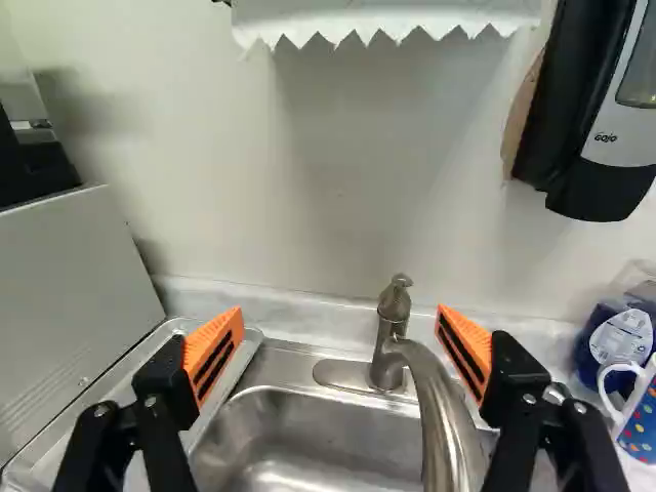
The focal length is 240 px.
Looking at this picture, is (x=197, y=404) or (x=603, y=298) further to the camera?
(x=603, y=298)

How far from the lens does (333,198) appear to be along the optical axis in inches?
16.07

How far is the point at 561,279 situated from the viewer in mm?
396

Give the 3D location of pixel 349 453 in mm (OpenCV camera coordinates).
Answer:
(21, 358, 440)

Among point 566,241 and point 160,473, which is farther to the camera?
point 566,241

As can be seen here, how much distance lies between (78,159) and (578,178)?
801mm

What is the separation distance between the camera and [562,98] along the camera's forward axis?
0.830ft

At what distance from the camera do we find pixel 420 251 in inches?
16.67

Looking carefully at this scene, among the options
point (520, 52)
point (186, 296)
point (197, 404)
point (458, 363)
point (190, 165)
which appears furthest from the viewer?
point (186, 296)

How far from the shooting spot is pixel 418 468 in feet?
1.36

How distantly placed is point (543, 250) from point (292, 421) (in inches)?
20.20

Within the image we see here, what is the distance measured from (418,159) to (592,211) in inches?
8.20

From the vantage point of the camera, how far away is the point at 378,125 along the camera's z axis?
1.136ft

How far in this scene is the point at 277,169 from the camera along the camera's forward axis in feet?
1.33

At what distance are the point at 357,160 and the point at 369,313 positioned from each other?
0.916 ft

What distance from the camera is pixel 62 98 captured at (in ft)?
1.36

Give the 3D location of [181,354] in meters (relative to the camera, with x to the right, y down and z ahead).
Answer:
(-0.077, 0.049, 0.121)

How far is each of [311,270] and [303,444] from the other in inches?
12.82

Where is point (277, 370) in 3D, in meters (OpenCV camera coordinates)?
(-0.112, 0.214, 0.457)

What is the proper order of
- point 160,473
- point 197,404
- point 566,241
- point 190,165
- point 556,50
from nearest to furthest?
1. point 160,473
2. point 197,404
3. point 556,50
4. point 566,241
5. point 190,165

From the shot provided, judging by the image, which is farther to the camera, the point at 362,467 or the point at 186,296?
the point at 186,296

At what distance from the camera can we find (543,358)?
1.440 ft

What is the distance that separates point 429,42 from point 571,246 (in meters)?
0.35
